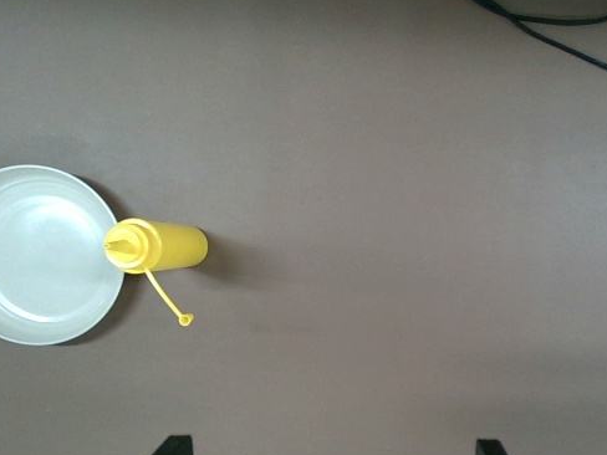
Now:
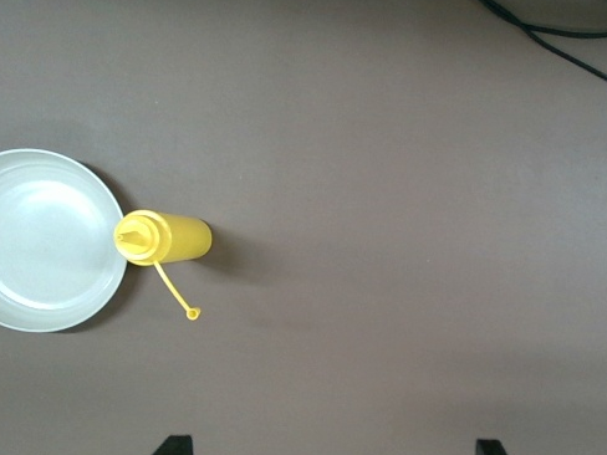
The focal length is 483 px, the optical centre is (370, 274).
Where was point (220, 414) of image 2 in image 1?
[223, 421]
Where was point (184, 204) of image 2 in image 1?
[179, 212]
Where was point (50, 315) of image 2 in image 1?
[52, 327]
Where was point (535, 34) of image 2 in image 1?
[524, 24]
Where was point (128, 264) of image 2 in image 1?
[125, 274]
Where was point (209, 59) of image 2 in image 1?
[198, 67]
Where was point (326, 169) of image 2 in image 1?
[318, 171]
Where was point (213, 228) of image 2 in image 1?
[208, 235]
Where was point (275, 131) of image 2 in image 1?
[266, 135]
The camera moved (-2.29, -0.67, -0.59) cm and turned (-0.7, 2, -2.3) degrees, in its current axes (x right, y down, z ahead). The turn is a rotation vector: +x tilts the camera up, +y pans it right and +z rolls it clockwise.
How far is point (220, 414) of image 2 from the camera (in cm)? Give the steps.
Same point in image 1: (223, 421)
Lens distortion: small
With the camera's turn undone = (223, 421) rotated by (0.7, -2, 2.3) degrees = (199, 410)
Parallax in x = 199 - 220 = -21 px
Pixels from centre = 199 - 370 = -171 px
Depth = (focal length * move right - pixels from centre * move ahead) / parallax = (483 * (-2.29) - (-171) * (-0.59)) / (-21) = (-1106.07 - 100.89) / (-21) = -1206.96 / (-21) = 57.5 cm
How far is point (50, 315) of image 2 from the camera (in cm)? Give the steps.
Same point in image 1: (52, 327)
Lens distortion: small
With the camera's turn undone = (52, 327) rotated by (0.7, -2, 2.3) degrees = (26, 309)
Parallax in x = 26 - 50 = -24 px
Pixels from centre = 26 - 370 = -344 px
Depth = (focal length * move right - pixels from centre * move ahead) / parallax = (483 * (-2.29) - (-344) * (-0.59)) / (-24) = (-1106.07 - 202.96) / (-24) = -1309.03 / (-24) = 54.5 cm
